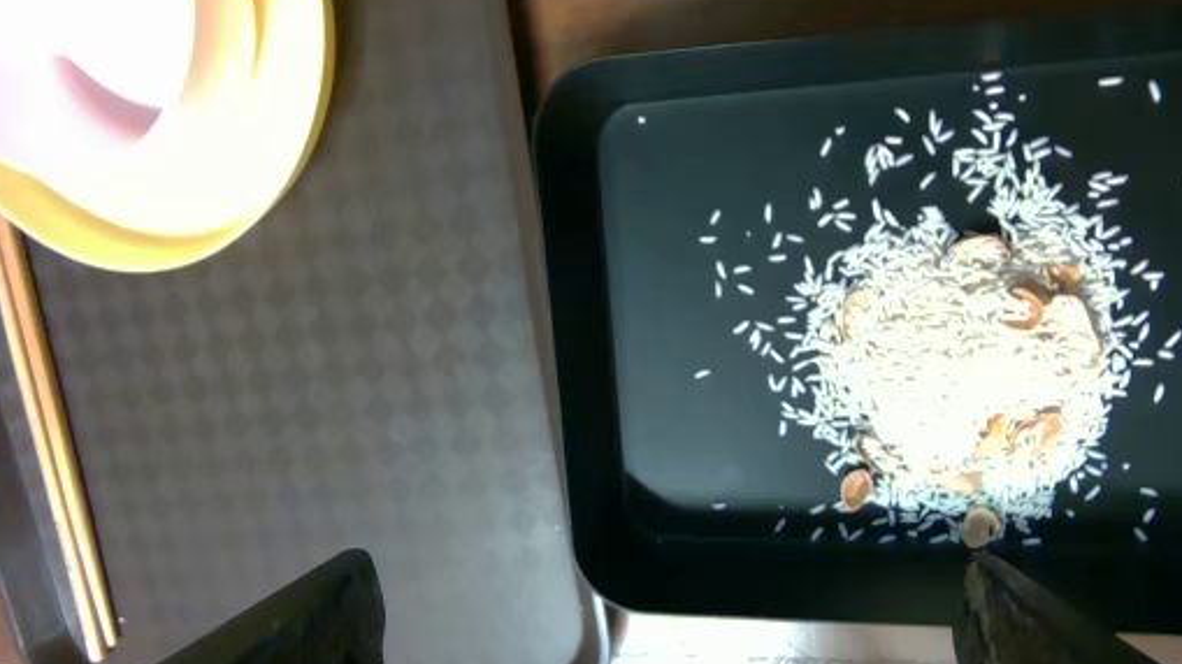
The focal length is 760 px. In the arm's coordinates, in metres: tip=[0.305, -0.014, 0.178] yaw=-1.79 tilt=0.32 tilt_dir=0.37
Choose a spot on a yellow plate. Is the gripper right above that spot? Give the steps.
Yellow plate: pixel (54, 217)
Where the gripper would land: (753, 356)
Offset right in the picture ≈ -0.287 m
Offset up in the picture ≈ 0.049 m
Picture right, in the arm's axes = (cos(yaw), sin(yaw)) = (cos(-1.79), sin(-1.79)) = (-0.217, -0.976)
Picture up, in the arm's axes = (-sin(yaw), cos(yaw)) = (0.976, -0.217)
Move = offset right * picture right + offset up * picture up = -0.287 * (-0.217, -0.976) + 0.049 * (0.976, -0.217) = (0.110, 0.269) m
Goal = tip + move = (0.305, -0.014) + (0.110, 0.269) = (0.415, 0.255) m
Distance to move = sqrt(0.110^2 + 0.269^2) = 0.291 m
Lined up (within 0.02 m)? 0.291 >= 0.02, so no
